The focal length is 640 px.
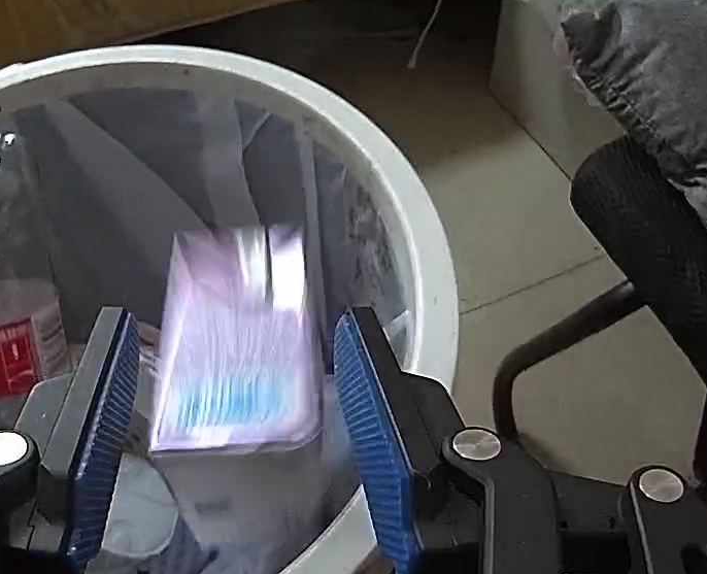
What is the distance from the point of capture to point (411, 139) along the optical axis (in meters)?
0.944

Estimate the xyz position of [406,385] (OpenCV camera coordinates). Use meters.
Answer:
(0.009, 0.016, 0.101)

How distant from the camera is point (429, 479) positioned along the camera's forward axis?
82mm

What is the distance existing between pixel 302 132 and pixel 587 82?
0.226 m

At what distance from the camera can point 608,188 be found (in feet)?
1.204

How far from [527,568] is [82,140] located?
9.97 inches

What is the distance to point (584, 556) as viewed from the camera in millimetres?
79

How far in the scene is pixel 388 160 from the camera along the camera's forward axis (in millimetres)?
204

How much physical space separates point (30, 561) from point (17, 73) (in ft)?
0.761

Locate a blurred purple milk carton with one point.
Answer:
[239, 351]

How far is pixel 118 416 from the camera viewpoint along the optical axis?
9.8cm

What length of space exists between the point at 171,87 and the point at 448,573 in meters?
0.222

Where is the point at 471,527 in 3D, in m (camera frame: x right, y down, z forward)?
(0.016, 0.032, 0.079)

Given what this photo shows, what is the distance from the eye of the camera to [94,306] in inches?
11.74

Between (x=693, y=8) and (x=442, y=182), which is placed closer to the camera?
(x=693, y=8)

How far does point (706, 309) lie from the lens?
0.314 m

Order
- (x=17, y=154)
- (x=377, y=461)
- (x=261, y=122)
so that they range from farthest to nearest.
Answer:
(x=261, y=122), (x=17, y=154), (x=377, y=461)

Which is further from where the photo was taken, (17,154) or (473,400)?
(473,400)
